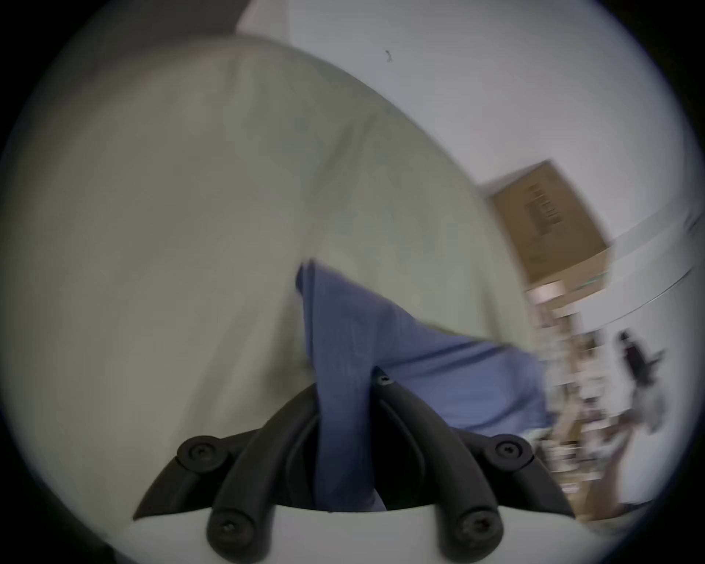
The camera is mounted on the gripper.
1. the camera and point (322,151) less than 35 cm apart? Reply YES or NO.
YES
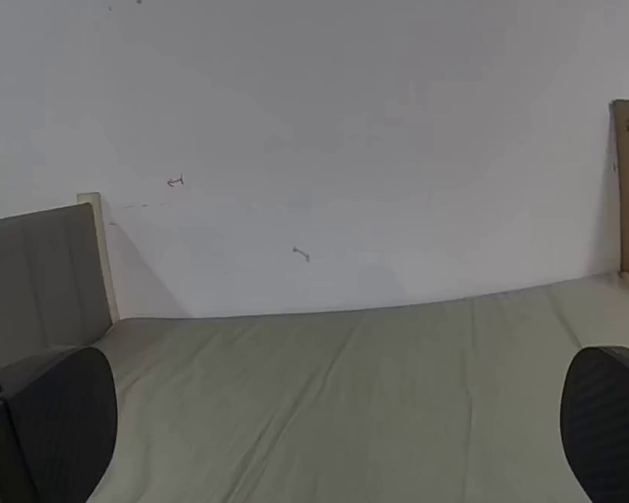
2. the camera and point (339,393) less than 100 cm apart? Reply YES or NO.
YES
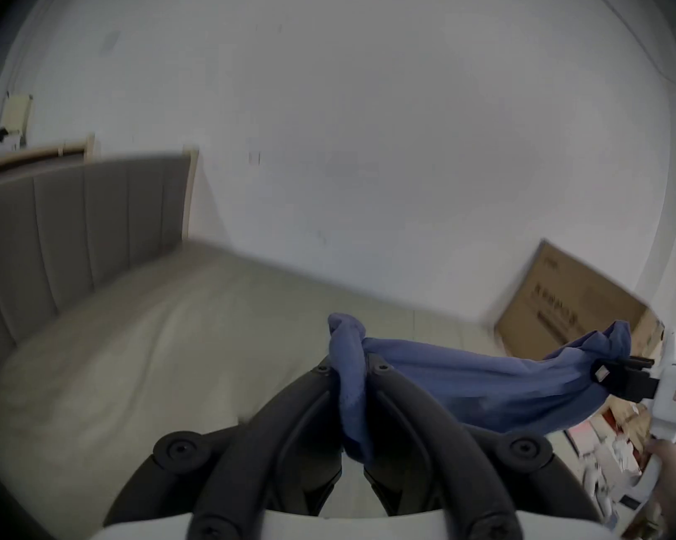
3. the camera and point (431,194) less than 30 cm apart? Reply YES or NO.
NO
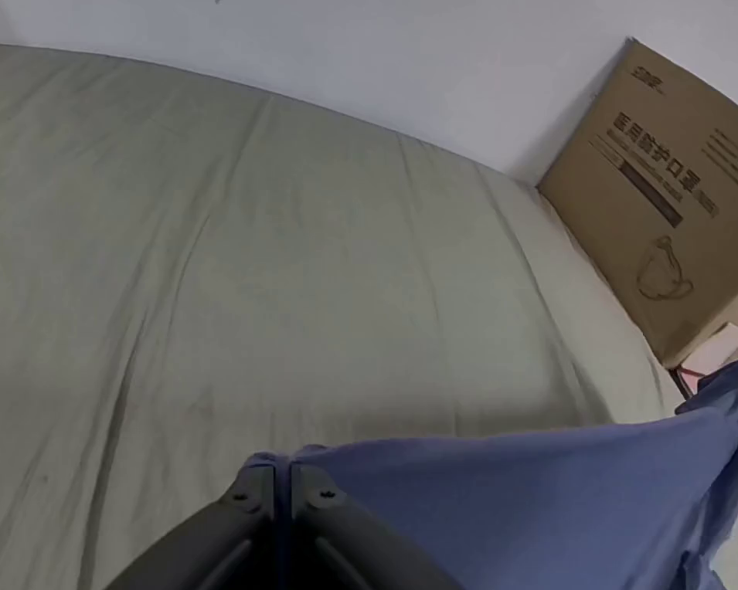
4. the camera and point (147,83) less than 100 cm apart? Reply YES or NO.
YES
